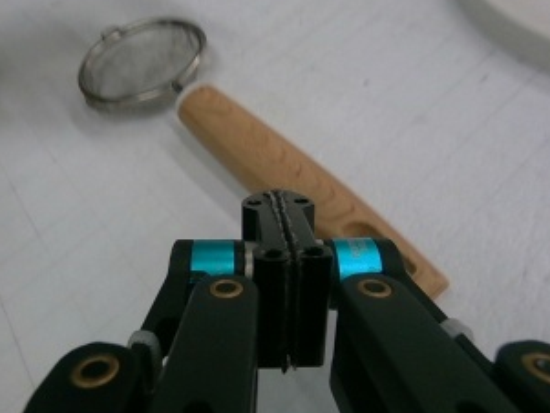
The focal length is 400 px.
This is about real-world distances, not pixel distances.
Calculate the distance from the point at [486, 106] to the point at [231, 315]. Answer in a sentence.
It comes to 14.0cm.
Please tell me the depth of the point at [538, 229] as seen from the camera. Tell me briefly.
12.6cm or so.
What's the additional depth of the point at [512, 275] compared with the point at [231, 315]? Tell me briefly.
Around 5.8cm deeper.
depth of the point at [19, 340] relative to the point at [419, 382], how much more
Answer in a sentence.
It's 8.3cm deeper.
what is distance of the point at [95, 318] to the camera
Tell me briefly.
13.4cm, roughly.
Straight-line distance, the point at [538, 229] to the point at [95, 318]? Tell me briefly.
About 14.5cm, straight-line.
What distance is the point at [486, 106] from the camera at? Answer in a sentence.
The point at [486, 106] sits about 15.8cm away.
